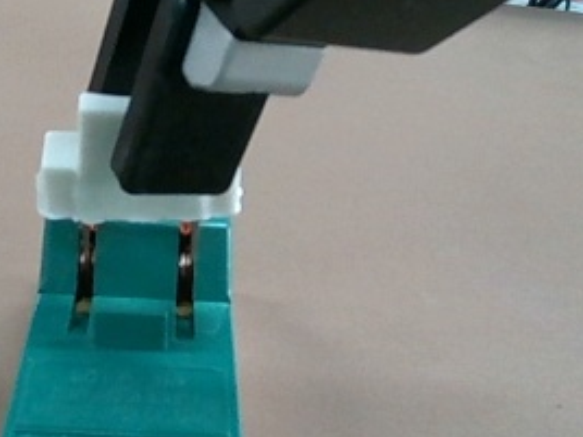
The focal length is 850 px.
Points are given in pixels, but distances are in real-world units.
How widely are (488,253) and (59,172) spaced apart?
0.544ft

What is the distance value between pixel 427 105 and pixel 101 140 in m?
0.267

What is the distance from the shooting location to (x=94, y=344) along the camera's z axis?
16.0 centimetres

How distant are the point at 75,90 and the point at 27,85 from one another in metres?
0.021

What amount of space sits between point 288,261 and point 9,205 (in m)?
0.090

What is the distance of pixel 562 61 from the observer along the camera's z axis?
502mm

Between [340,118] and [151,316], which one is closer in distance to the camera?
[151,316]

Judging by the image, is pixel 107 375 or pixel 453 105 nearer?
pixel 107 375

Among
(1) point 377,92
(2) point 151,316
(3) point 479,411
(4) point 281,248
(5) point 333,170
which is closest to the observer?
(2) point 151,316

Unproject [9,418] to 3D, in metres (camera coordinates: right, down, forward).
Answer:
(-0.049, 0.035, 0.140)

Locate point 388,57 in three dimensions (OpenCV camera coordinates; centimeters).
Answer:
(5.0, -8.6, 45.9)

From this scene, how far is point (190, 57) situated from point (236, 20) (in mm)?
13

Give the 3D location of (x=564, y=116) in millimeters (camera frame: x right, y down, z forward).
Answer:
(126, -48, 419)

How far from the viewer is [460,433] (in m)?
0.206

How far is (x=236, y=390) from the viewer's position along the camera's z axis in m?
0.156

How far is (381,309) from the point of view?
24.7 centimetres

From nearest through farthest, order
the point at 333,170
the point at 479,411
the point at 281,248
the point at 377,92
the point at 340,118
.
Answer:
the point at 479,411, the point at 281,248, the point at 333,170, the point at 340,118, the point at 377,92

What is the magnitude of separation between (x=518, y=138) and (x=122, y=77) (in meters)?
0.260

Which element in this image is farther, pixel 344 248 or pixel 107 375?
pixel 344 248

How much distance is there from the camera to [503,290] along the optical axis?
0.268 meters

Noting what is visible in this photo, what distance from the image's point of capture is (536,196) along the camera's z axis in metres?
0.332

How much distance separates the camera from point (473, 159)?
1.164ft

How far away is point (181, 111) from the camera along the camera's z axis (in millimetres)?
142
